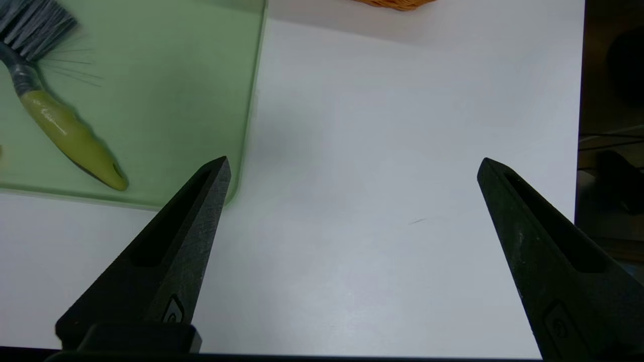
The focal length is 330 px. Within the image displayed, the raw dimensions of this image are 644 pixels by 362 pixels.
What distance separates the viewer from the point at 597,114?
1317 mm

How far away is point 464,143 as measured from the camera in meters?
0.381

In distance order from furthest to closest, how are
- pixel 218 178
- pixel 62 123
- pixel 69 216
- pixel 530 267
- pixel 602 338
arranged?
pixel 69 216
pixel 62 123
pixel 218 178
pixel 530 267
pixel 602 338

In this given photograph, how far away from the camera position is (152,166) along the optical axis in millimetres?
329

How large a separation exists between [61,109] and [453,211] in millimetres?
407

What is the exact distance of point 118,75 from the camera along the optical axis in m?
0.333

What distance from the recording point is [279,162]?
1.143 ft

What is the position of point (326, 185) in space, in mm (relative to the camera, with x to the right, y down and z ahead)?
(2, 3, 353)

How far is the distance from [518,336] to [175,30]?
507mm

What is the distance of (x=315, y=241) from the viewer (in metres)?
0.346

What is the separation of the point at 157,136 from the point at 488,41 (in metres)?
0.400

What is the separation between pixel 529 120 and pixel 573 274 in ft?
1.287

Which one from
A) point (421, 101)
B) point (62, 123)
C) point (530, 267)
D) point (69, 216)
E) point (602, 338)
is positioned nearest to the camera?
point (602, 338)

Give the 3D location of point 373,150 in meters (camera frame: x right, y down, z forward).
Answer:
(0.054, -0.036, 0.364)

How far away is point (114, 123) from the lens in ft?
1.075

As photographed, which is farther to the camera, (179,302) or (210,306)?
(210,306)

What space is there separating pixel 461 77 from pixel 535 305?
36.2 centimetres

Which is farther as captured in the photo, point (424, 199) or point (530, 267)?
point (424, 199)

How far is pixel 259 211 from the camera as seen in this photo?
0.341 metres

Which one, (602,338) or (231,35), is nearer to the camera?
(602,338)

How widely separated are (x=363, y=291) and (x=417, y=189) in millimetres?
127

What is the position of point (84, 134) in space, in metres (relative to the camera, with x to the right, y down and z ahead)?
(-0.223, -0.045, 0.300)

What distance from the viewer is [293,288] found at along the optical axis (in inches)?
13.29
